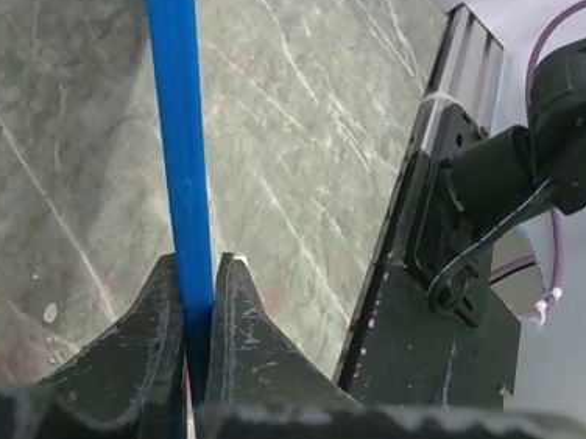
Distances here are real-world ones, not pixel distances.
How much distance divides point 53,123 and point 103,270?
7.0cm

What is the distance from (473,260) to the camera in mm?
455

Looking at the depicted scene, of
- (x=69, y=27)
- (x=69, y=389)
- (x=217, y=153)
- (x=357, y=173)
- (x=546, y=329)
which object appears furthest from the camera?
(x=546, y=329)

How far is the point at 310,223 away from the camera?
0.386 m

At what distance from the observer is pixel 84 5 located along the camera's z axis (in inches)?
13.13

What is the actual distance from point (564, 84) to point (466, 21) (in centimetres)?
30.3

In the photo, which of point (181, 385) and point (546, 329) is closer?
point (181, 385)

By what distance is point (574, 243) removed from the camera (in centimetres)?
62.7

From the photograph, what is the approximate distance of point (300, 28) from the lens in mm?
468

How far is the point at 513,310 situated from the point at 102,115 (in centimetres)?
32.8

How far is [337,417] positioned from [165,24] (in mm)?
56

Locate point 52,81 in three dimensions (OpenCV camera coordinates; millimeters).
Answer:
(-111, -63, 299)

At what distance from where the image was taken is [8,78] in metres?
0.283

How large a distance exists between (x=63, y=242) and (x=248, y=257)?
100 mm

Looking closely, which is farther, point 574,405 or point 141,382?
point 574,405

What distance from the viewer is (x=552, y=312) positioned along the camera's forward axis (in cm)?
53.8

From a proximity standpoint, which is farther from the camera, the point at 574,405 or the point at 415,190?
the point at 574,405

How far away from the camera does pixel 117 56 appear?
0.334 meters

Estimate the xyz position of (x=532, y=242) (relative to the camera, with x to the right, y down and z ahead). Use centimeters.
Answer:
(19.3, 1.8, 56.5)

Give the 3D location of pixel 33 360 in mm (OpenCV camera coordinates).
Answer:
(-95, 52, 242)

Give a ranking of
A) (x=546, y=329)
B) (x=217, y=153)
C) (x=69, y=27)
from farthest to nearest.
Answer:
1. (x=546, y=329)
2. (x=217, y=153)
3. (x=69, y=27)

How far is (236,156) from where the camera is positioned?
36.6cm

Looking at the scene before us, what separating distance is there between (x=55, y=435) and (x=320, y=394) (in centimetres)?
4.4
